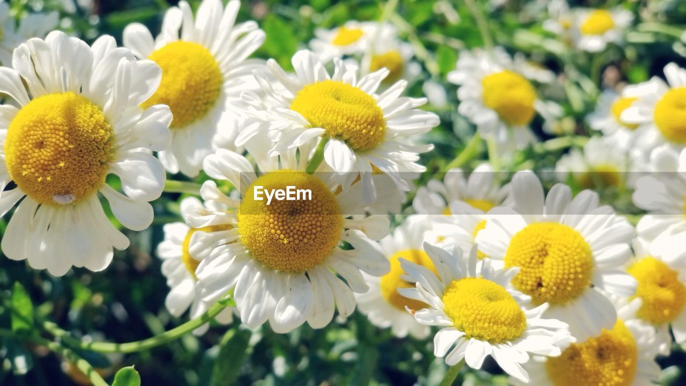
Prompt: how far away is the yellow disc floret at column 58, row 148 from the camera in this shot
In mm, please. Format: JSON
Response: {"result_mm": 122}

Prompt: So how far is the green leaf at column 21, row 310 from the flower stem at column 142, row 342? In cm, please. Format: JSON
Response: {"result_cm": 2.4}

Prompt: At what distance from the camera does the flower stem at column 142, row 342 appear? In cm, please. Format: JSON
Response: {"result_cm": 13.7}

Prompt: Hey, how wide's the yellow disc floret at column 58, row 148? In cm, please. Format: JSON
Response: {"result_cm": 1.4}

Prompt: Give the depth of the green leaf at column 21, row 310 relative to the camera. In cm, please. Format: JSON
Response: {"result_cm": 14.6}

